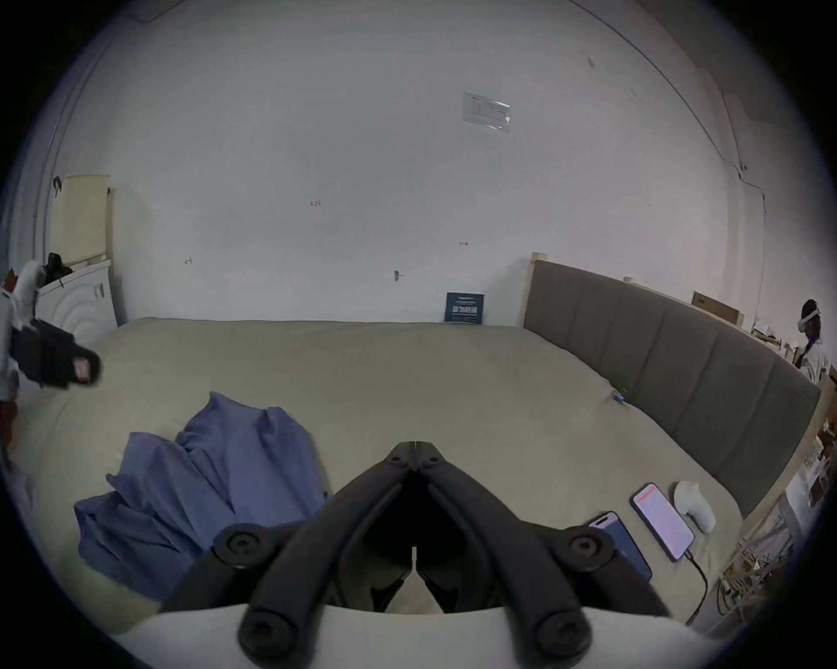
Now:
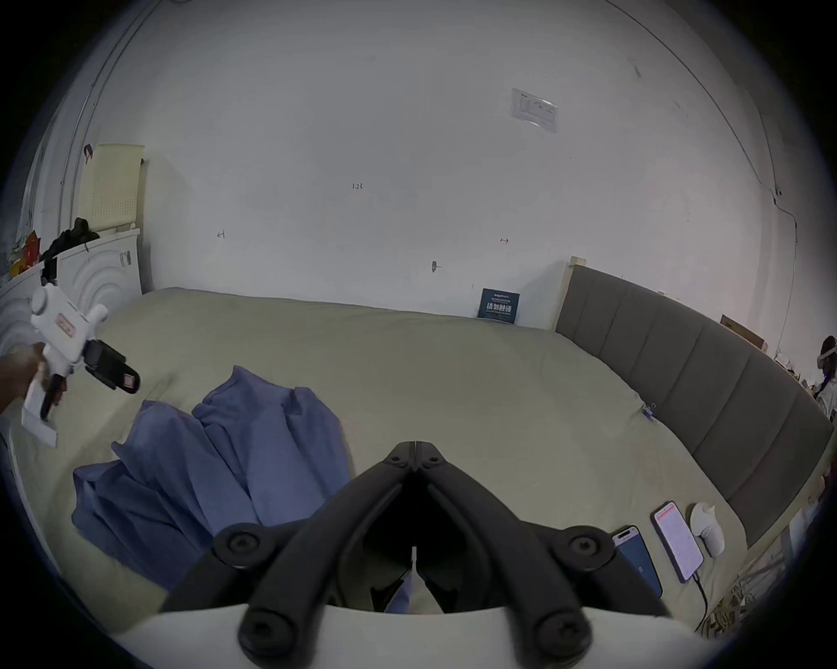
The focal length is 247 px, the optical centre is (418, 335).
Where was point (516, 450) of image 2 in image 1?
[484, 448]
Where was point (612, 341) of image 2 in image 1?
[577, 331]
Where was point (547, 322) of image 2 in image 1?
[514, 319]
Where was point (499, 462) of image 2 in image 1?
[467, 461]
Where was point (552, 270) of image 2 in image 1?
[514, 268]
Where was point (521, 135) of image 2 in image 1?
[474, 139]
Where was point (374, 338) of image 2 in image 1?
[342, 352]
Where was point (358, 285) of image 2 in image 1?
[325, 301]
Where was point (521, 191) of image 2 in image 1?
[477, 194]
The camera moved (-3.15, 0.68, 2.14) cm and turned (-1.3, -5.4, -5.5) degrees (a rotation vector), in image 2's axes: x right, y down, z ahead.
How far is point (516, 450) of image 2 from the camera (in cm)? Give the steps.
Same point in image 1: (484, 448)
Lens distortion: too large to triangulate
Estimated depth: about 36.5 cm
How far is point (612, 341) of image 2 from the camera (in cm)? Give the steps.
Same point in image 1: (577, 331)
Lens distortion: too large to triangulate
Estimated depth: about 63.7 cm
